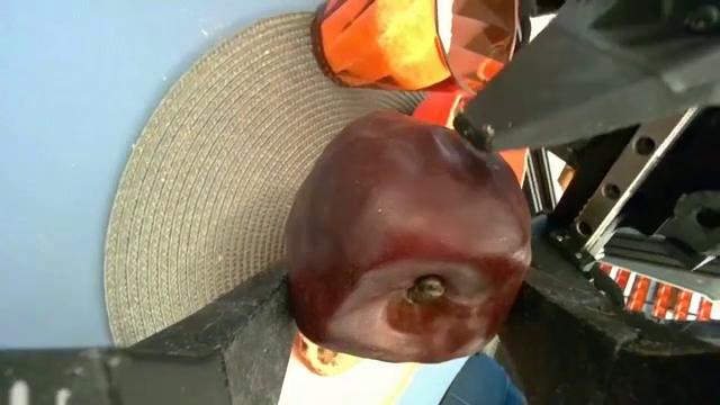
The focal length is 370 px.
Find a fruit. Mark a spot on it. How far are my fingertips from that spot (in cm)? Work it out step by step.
Where the fingertips would meet: pixel (396, 269), depth ≈ 11.0 cm
Fruit: pixel (411, 259), depth ≈ 7.3 cm
Ahead = object depth − fingertip depth = 7.3 − 11.0 = -3.7 cm
Right of the fingertips ≈ 0.0 cm
Down from the fingertips ≈ -0.8 cm
Straight-line distance = √(ahead² + right² + down²) = √((-3.7)² + 0.0² + (-0.8)²) = 3.8 cm
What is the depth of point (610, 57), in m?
0.075
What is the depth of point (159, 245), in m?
0.207
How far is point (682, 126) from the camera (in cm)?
12.7
